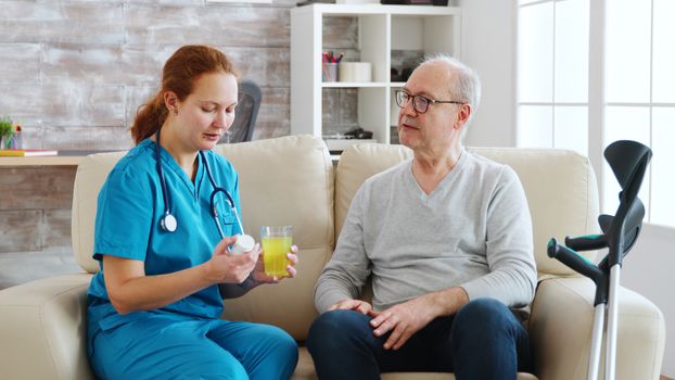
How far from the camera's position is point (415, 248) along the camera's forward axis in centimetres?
247

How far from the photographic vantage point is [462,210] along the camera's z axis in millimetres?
2479

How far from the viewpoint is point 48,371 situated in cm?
208

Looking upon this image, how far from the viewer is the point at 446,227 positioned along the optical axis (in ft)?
8.09

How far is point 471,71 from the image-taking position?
8.54ft

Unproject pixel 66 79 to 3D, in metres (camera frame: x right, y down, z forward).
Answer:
(-1.43, -0.58, 4.92)

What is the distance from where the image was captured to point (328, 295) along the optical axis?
2.43 meters

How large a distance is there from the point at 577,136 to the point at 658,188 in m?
0.62

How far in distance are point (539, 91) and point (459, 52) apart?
0.80 m

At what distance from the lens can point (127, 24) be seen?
498 cm

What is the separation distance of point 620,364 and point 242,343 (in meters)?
0.88

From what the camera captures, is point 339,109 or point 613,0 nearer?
point 613,0

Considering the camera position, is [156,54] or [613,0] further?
[156,54]

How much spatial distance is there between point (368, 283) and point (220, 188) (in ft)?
1.91

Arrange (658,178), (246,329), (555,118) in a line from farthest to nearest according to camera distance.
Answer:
(555,118)
(658,178)
(246,329)

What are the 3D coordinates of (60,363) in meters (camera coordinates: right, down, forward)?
(-0.62, 0.39, 2.09)

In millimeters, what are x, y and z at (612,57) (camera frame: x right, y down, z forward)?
(1148, -555, 3900)

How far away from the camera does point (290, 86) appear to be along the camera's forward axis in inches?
209

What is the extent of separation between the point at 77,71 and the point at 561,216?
3118 mm

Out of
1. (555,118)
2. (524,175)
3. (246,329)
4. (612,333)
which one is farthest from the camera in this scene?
(555,118)

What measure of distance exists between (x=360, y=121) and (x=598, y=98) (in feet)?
5.81

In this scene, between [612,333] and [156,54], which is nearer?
[612,333]

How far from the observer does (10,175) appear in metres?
4.89
